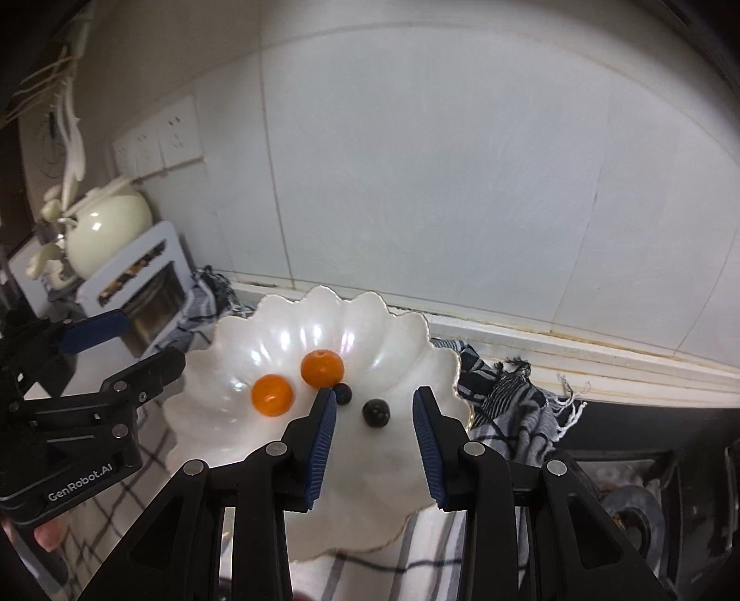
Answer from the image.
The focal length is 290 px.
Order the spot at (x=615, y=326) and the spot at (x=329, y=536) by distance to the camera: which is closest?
The spot at (x=329, y=536).
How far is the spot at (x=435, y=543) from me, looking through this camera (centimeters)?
18.3 centimeters.
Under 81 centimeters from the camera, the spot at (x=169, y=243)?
Yes.
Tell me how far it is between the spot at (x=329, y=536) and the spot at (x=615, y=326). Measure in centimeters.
38.4 centimeters.
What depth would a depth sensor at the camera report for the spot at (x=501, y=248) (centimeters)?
26.2 centimeters.
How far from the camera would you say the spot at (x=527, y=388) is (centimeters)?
25.1 centimeters.
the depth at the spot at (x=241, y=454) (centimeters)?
23.8 centimeters.
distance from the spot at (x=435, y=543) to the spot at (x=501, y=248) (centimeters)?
28.4 centimeters.
